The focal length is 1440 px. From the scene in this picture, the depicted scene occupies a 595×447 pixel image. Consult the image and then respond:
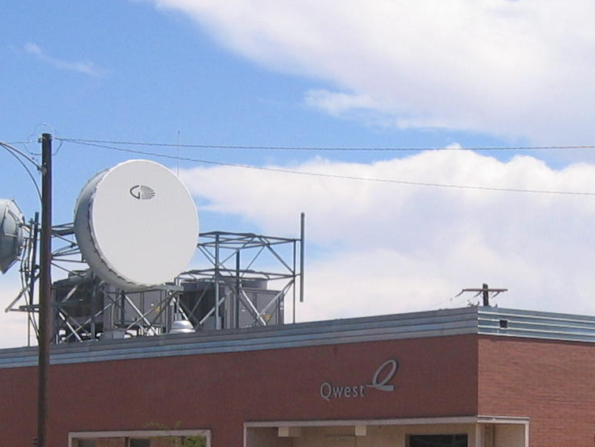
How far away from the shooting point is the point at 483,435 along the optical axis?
2504cm

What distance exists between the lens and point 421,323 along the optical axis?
25103 millimetres

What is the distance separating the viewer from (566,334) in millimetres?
25338

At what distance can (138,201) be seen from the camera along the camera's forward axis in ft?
113

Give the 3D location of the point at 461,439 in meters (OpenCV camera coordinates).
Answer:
(2.93, 3.87, 25.48)

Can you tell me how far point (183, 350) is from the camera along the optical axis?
3032 centimetres

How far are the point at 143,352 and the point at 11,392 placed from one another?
594 centimetres

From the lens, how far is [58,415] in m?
33.6

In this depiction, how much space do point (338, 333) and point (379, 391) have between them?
158 centimetres

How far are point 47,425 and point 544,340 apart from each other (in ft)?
34.8

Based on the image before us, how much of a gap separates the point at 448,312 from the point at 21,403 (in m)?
14.5

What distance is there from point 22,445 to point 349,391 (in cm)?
1181

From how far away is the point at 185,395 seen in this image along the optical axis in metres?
30.0

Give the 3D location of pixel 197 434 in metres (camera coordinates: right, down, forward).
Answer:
(-2.02, 4.28, 29.29)

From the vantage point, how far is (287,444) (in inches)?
1139

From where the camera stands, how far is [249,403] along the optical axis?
93.4ft

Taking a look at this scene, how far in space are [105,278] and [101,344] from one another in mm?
2353

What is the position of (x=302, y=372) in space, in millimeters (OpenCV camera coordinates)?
(97, 2833, 27433)
